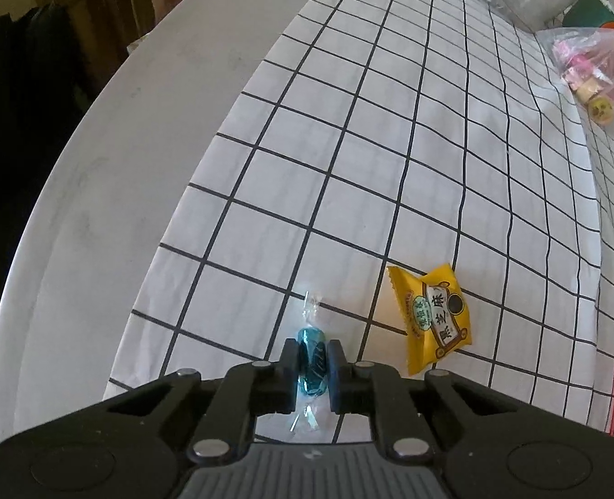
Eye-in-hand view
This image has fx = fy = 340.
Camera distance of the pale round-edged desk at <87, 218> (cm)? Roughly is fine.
16 cm.
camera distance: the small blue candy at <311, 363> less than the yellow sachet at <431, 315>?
Yes.
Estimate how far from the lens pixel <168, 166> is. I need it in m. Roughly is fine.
0.18 m.
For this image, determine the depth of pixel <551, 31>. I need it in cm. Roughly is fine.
32 cm.
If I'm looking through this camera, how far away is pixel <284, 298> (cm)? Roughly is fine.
17 cm.
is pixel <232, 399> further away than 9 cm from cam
No.
